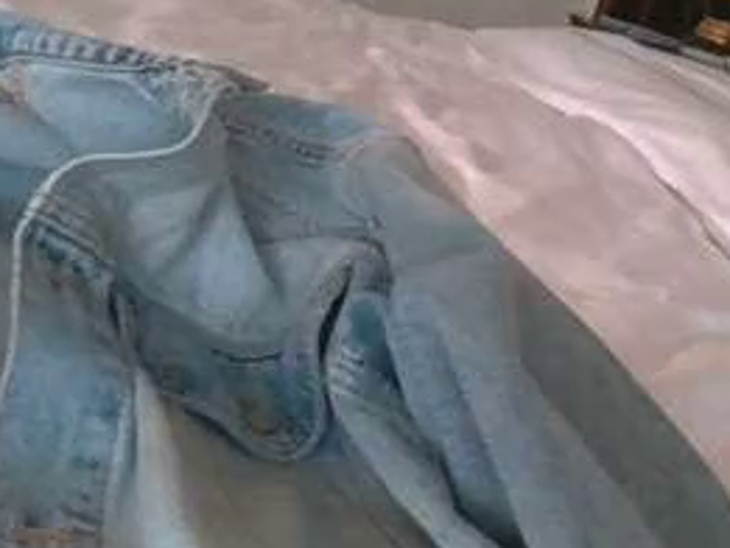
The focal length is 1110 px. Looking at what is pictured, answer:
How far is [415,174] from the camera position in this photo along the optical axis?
1.749ft

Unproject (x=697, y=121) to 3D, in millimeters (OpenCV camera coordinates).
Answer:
(343, -156, 1143)

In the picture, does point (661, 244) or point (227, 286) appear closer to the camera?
point (227, 286)

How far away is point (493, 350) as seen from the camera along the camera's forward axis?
0.37 metres

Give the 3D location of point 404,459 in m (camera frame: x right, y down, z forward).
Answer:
(0.014, 0.064, 0.374)

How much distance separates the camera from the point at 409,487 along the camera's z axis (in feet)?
1.20

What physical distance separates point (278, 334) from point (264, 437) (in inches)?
2.83

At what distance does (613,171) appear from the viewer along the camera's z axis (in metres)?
1.05

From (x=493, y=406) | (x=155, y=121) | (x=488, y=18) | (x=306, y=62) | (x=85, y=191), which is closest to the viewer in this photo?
(x=493, y=406)

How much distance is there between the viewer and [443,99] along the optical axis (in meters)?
1.21

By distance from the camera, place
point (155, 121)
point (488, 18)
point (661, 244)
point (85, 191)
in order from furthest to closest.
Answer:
point (488, 18) > point (661, 244) > point (155, 121) > point (85, 191)

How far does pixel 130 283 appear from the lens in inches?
19.12

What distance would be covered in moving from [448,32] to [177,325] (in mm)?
1349

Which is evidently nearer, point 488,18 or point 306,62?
point 306,62

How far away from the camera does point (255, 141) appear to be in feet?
1.90

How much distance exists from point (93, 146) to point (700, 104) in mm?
899

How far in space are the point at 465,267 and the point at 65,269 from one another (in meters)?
0.15

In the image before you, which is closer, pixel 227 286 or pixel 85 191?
pixel 85 191

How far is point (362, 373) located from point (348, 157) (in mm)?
167

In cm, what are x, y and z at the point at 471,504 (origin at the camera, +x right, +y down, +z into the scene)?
(3.5, 7.7, 36.2)

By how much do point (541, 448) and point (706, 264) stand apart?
55.7 centimetres

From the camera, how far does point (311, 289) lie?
526 millimetres

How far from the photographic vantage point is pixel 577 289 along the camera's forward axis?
0.73 m
